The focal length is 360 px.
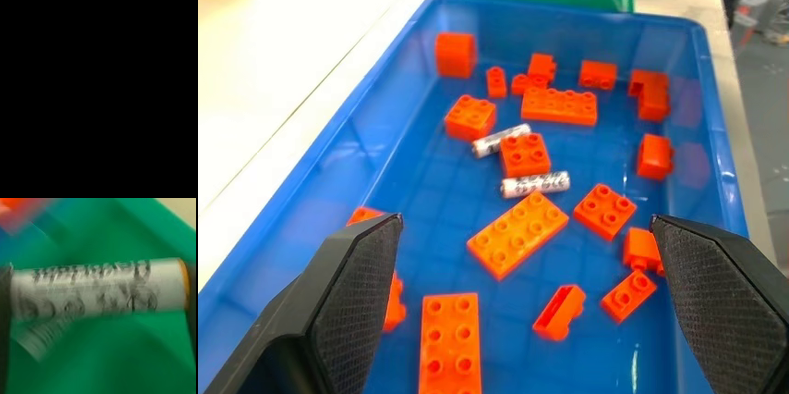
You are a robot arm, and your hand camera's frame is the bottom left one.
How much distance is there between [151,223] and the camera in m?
0.161

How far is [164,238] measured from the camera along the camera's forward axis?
16.1 cm

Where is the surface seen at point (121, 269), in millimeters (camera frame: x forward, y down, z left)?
(98, -7, -6)

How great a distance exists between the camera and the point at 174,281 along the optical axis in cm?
9.8

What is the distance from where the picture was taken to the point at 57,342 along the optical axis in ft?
0.486

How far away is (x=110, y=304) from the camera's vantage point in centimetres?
9.8

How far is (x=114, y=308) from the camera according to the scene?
0.324ft

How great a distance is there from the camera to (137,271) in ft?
0.323

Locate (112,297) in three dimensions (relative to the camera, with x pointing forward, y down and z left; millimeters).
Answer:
(98, 0, -4)

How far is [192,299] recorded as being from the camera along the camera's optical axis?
9.6 centimetres

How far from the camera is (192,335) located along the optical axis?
9.8 centimetres

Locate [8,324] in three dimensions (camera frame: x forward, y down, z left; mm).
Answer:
(91, 7, 23)
